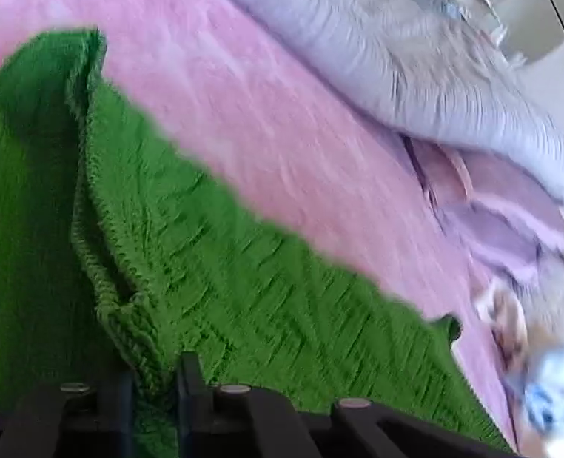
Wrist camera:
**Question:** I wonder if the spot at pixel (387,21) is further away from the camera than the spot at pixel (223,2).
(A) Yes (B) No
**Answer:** (A)

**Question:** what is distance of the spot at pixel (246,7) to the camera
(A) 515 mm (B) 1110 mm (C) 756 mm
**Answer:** (C)

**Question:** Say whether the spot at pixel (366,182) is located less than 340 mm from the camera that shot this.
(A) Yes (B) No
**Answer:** (B)

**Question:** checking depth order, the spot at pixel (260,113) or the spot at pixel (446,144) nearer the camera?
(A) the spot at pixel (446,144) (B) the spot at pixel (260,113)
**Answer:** (B)

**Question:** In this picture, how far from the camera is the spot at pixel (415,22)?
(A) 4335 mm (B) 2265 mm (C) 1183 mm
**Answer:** (C)

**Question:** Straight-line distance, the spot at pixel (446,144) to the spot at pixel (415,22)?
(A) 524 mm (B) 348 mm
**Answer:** (B)

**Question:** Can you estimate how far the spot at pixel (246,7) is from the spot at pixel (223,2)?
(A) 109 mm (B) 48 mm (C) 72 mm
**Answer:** (A)

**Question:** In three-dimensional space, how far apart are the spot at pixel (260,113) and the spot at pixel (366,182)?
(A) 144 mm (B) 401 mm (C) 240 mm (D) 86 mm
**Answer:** (C)

